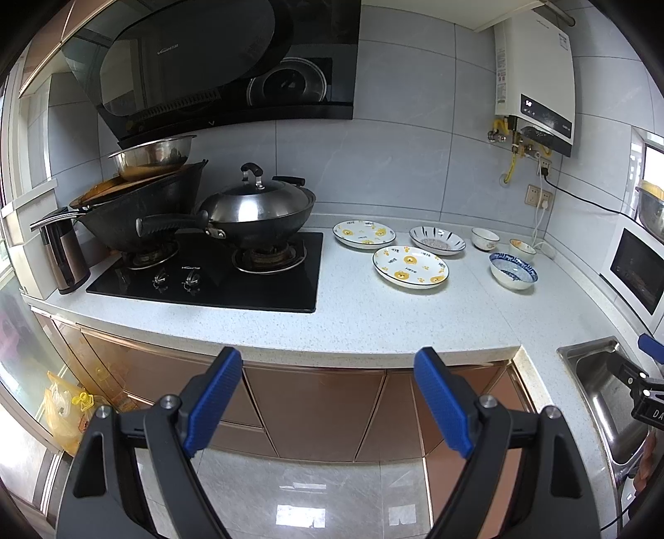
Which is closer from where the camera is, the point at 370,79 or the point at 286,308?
the point at 286,308

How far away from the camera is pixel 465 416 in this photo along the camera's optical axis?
0.063 meters

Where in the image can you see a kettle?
(62,257)

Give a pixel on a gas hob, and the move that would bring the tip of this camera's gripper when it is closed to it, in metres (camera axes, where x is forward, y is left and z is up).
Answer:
[216, 271], offset (0.487, 0.292, 0.051)

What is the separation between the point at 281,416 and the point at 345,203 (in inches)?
27.57

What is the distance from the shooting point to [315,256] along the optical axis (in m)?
0.696

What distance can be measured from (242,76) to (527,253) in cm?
106.0

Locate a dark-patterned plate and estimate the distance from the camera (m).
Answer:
(437, 239), 0.850 m

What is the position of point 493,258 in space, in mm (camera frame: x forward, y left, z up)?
(664, -508, 60)

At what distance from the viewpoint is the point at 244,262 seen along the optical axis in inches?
25.28

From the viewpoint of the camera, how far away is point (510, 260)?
67.3 centimetres

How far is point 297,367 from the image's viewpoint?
459 millimetres

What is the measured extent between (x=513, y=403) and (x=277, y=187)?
75.5cm

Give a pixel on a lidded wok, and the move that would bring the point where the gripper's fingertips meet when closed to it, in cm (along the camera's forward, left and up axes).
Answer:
(257, 212), offset (38.8, 15.2, 17.5)

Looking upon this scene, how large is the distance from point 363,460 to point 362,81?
4.420 ft

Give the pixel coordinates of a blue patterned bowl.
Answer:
(512, 271)

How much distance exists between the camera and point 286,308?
0.505m

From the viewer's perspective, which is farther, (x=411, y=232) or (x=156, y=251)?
(x=411, y=232)

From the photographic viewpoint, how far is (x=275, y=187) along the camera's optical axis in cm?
58.4

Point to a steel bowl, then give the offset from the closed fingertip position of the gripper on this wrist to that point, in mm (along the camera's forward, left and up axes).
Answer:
(152, 156), offset (356, 456, 350)

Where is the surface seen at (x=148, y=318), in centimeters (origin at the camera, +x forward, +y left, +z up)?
(45.3, 39.5, -9.0)

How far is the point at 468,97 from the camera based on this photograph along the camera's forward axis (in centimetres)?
61.6

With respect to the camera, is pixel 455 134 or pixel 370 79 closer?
pixel 370 79
